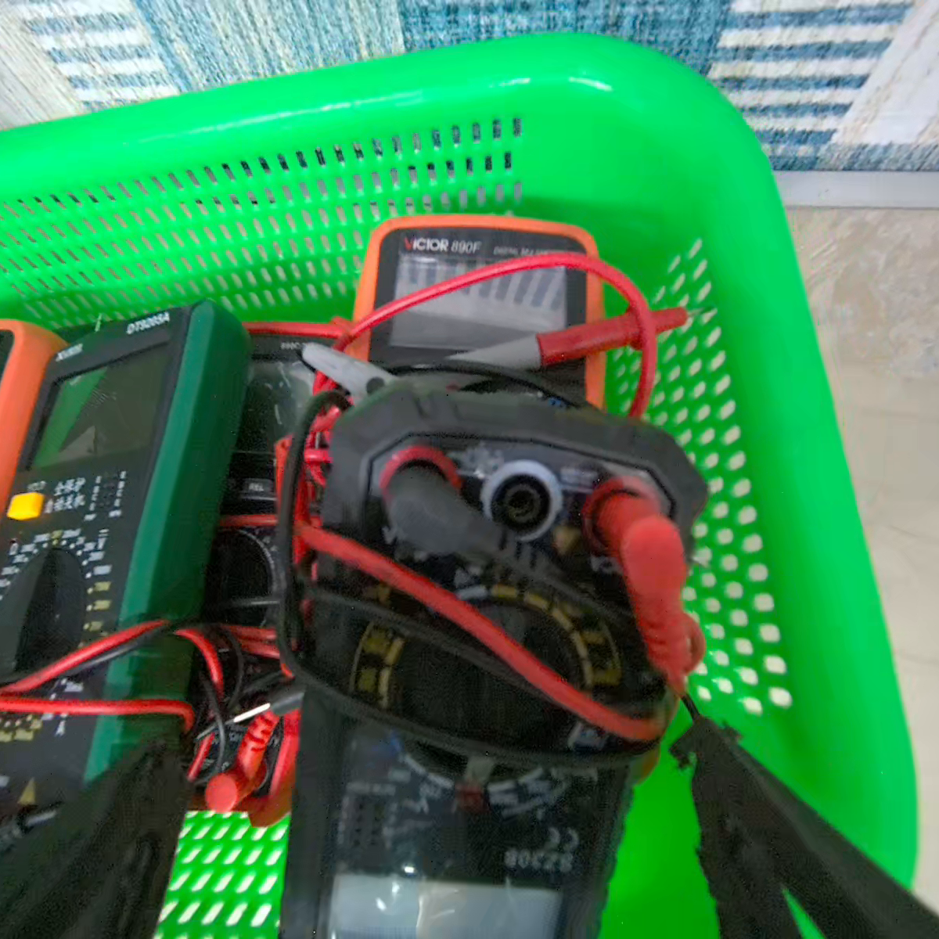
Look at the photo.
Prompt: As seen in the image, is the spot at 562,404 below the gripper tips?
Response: No.

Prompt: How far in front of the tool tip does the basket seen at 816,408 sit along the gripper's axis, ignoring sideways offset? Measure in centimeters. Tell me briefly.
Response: 6.3 centimetres or so.

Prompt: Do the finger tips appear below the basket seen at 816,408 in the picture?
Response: Yes.

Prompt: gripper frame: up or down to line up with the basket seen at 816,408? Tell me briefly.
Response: Shift up.

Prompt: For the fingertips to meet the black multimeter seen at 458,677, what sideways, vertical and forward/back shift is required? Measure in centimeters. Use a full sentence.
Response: It's 0.4 centimetres to the right, 1.5 centimetres up and 0.5 centimetres forward.

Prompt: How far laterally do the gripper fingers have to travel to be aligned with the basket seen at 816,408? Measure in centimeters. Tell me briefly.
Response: 9.6 centimetres to the right or so.

